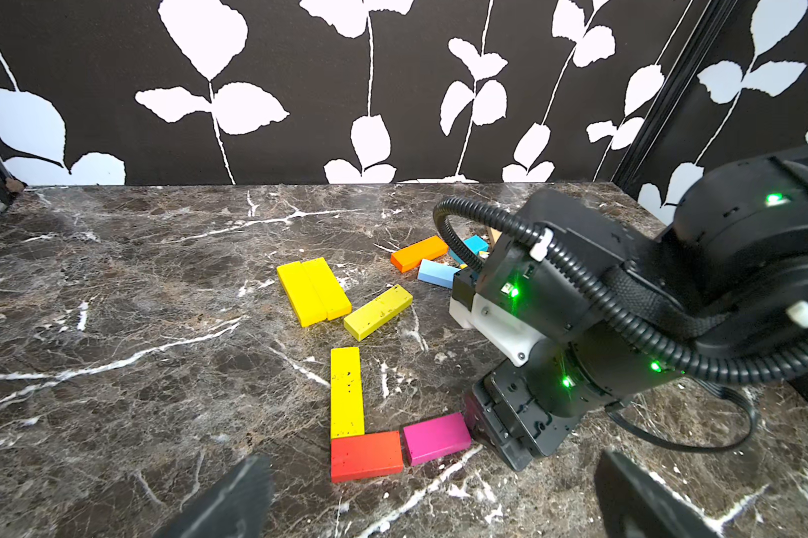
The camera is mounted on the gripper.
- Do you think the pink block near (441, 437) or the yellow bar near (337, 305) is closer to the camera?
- the pink block
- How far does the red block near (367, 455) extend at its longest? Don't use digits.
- six centimetres
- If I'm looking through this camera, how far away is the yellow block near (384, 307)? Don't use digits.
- forty-one centimetres
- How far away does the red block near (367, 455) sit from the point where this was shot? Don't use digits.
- twenty-nine centimetres
